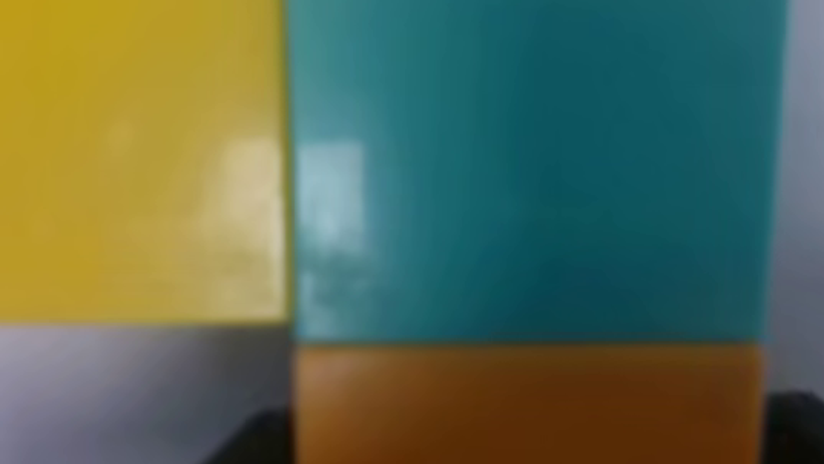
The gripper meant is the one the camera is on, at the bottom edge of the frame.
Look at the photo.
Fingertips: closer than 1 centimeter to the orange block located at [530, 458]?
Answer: no
